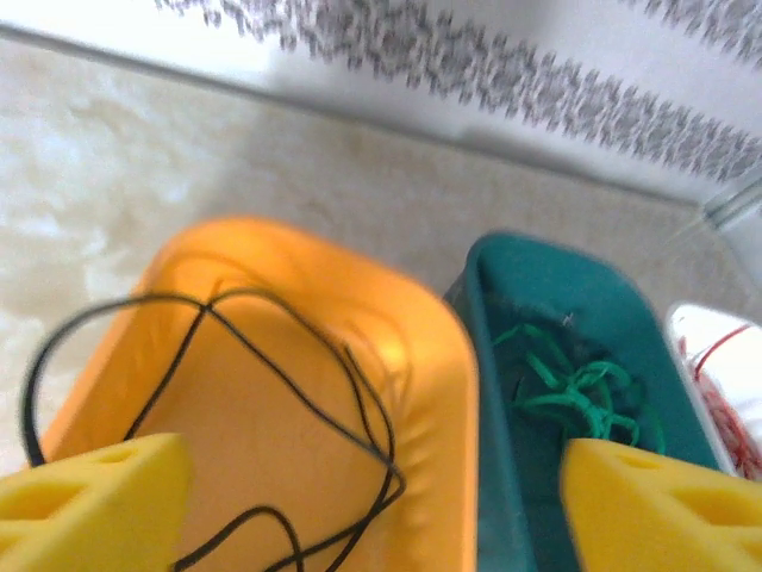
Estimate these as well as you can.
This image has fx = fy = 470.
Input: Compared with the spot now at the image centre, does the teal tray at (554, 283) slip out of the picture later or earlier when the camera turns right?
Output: Later
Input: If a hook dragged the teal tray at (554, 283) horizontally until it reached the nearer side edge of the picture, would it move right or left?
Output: Right
